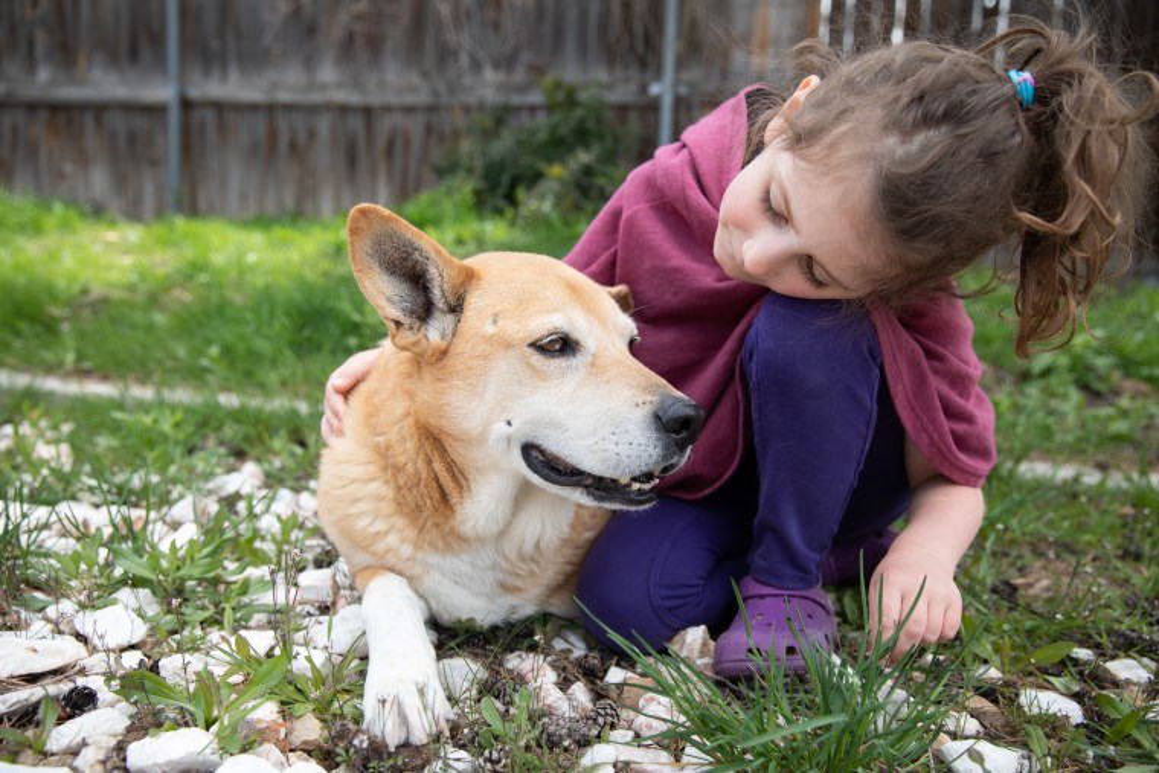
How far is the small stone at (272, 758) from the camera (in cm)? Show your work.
Edges: (258, 746), (289, 765)
Actual span: about 2.1 cm
Apparent span = sqrt((289 - 258)^2 + (765 - 746)^2) = 36 px
Focal length: about 1290 px
Distance = focal length * actual span / apparent span = 1290 * 2.1 / 36 = 75.2 cm
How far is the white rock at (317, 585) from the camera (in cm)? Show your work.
Edges: (296, 581), (333, 581)
Actual span: about 2.7 cm
Apparent span = 333 - 296 = 37 px
Distance = focal length * actual span / apparent span = 1290 * 2.7 / 37 = 94.1 cm
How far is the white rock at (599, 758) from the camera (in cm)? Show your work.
Edges: (579, 758), (617, 758)
Actual span: about 2.3 cm
Apparent span = 617 - 579 = 38 px
Distance = focal length * actual span / apparent span = 1290 * 2.3 / 38 = 78.1 cm
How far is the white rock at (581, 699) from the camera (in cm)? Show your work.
Edges: (573, 683), (588, 714)
Actual span: about 2.3 cm
Apparent span = sqrt((588 - 573)^2 + (714 - 683)^2) = 34 px
Distance = focal length * actual span / apparent span = 1290 * 2.3 / 34 = 87.3 cm
